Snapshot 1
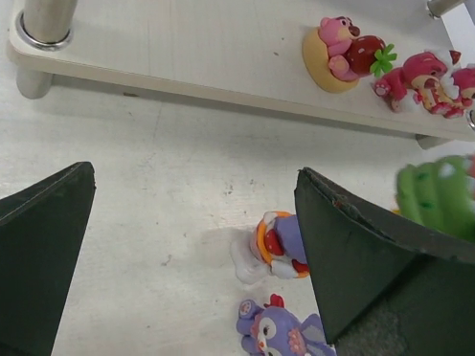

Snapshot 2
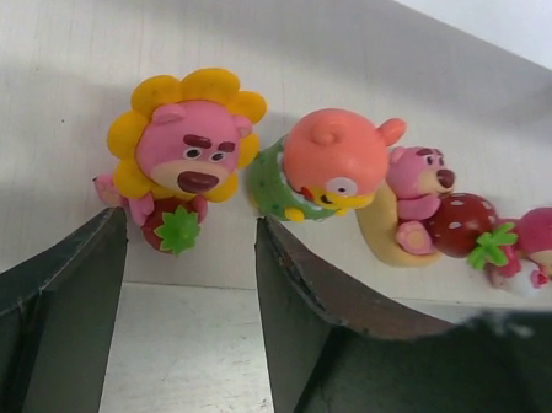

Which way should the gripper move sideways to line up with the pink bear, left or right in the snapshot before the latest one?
Right.
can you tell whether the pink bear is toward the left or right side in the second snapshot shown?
Right.
